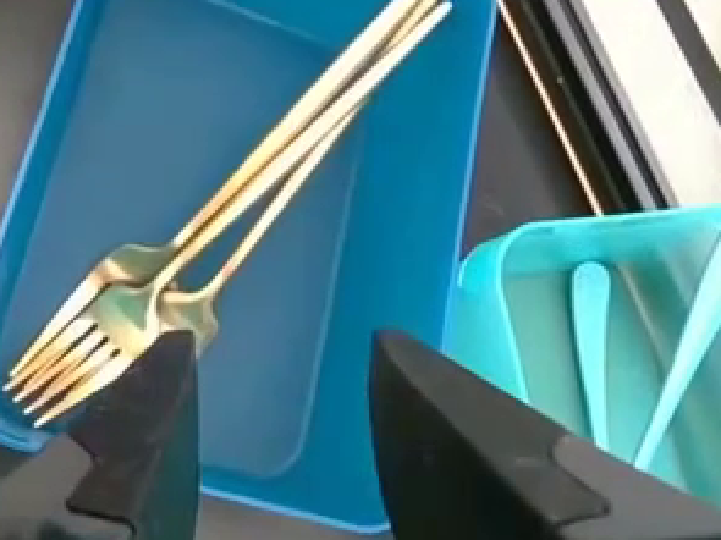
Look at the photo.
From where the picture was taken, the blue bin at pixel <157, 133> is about 278 millimeters away.
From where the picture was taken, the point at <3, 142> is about 250 millimeters away.
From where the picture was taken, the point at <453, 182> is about 254 millimeters away.
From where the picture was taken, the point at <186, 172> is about 279 millimeters away.
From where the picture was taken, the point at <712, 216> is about 302 millimeters away.
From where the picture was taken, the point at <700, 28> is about 1750 millimeters away.
